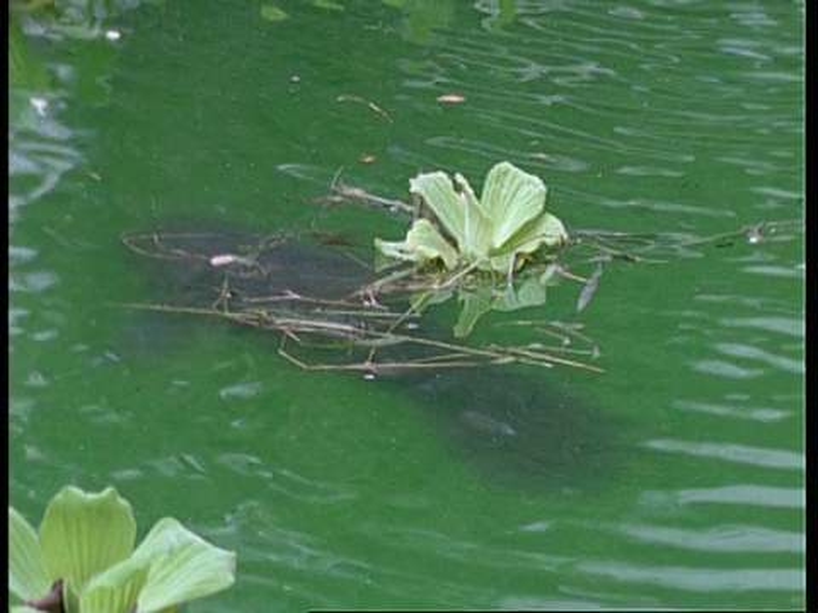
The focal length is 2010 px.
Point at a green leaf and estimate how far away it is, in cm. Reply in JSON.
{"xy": [86, 535], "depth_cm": 122.2}
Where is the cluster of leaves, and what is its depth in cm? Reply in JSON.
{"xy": [481, 240], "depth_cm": 217.2}
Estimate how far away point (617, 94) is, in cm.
280.9
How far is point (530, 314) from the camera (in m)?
1.995
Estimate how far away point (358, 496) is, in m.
1.619
